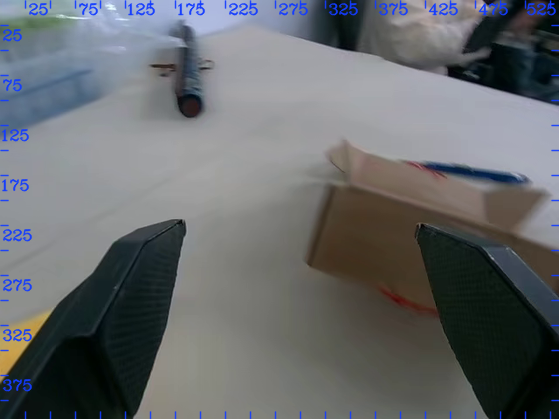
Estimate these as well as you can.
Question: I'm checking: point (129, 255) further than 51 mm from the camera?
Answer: yes

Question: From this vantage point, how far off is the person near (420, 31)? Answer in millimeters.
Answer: That's 925 mm.

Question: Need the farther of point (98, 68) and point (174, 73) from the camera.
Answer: Point (174, 73), by depth.

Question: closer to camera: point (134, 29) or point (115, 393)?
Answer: The closer one is point (115, 393).

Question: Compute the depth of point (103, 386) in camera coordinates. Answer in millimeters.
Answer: Point (103, 386) sits about 61 mm away.

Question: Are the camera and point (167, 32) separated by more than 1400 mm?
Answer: no

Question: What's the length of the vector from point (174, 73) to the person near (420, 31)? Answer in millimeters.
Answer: About 711 mm apart.

